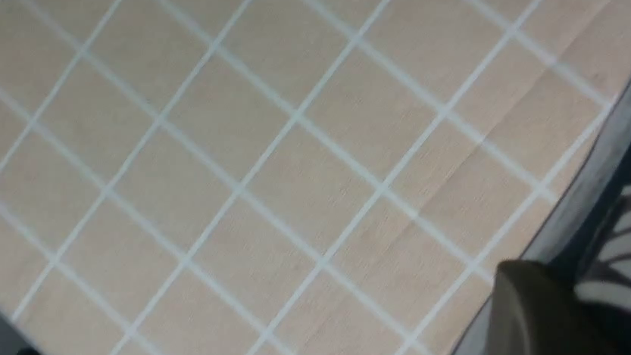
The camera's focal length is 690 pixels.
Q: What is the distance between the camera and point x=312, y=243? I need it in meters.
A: I'd say 0.297 m.
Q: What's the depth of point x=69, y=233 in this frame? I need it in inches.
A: Close to 12.4 in.
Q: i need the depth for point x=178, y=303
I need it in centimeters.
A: It's 30.9 cm away.
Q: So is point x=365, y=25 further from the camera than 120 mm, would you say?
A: Yes.
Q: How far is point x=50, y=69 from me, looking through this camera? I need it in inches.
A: It's about 12.3 in away.
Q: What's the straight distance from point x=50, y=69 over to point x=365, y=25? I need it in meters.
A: ~0.147 m
